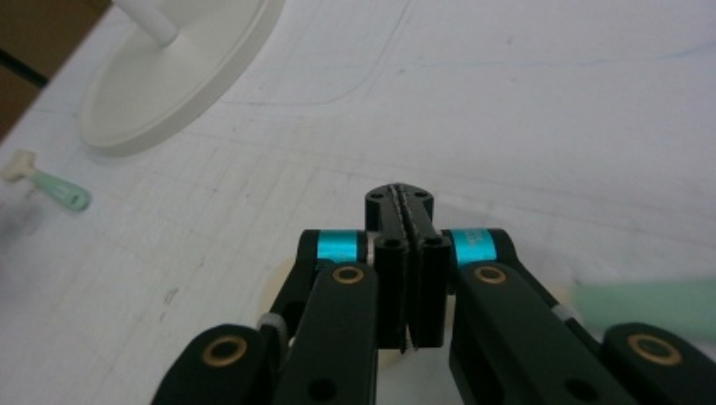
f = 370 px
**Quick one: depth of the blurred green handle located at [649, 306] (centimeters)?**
9.0 cm.

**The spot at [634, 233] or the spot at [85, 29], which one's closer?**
The spot at [634, 233].

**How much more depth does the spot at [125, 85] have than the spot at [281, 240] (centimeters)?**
13.6 cm.

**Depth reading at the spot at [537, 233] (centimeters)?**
11.0 cm.

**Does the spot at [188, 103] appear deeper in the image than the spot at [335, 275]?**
Yes.

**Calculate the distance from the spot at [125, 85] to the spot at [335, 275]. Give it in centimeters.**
30.8 cm.

